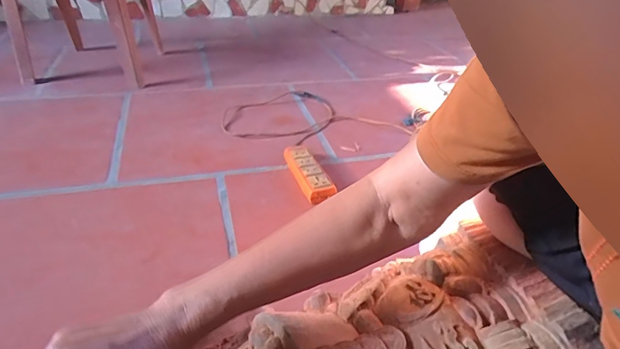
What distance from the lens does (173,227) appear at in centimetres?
82.8

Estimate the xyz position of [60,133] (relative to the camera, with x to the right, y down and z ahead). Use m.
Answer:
(-0.673, -0.110, 1.140)

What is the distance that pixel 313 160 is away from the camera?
3.214ft

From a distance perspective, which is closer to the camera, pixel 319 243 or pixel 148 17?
pixel 319 243

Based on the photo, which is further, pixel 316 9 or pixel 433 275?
pixel 316 9

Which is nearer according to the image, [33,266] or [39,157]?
[33,266]

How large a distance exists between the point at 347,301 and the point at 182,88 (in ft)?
3.752

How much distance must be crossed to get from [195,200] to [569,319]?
0.702 m

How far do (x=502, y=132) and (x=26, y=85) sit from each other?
1.575m

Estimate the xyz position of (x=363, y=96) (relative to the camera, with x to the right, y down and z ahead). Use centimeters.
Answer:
(17.6, -25.8, 138.9)

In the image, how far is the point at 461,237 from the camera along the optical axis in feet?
1.699

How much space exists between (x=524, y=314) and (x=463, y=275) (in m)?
0.069

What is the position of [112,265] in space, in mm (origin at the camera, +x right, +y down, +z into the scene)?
(-343, 158, 733)

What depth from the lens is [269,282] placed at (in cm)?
35.4

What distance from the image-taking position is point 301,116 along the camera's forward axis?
123.8 centimetres

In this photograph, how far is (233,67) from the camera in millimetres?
1639

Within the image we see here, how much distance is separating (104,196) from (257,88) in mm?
700

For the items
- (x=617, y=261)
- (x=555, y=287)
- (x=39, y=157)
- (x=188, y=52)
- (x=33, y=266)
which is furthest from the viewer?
(x=188, y=52)

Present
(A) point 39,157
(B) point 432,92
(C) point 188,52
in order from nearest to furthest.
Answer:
(A) point 39,157 → (B) point 432,92 → (C) point 188,52

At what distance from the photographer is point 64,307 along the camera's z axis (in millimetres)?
662

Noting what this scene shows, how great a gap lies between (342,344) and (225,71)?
53.31 inches

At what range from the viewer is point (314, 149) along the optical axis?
1.098m

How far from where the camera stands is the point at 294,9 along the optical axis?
2.253m
